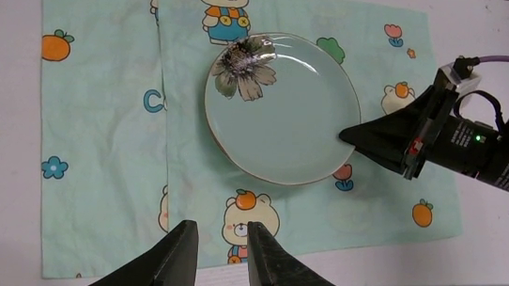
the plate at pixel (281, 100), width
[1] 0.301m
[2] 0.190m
[2] 0.190m

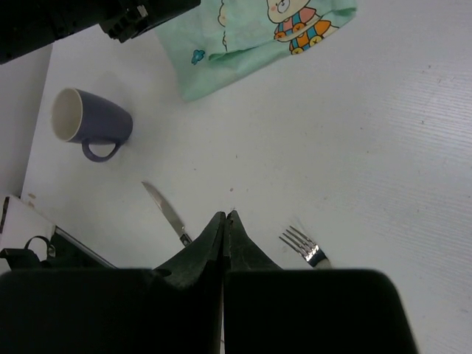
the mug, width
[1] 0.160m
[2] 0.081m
[2] 0.081m

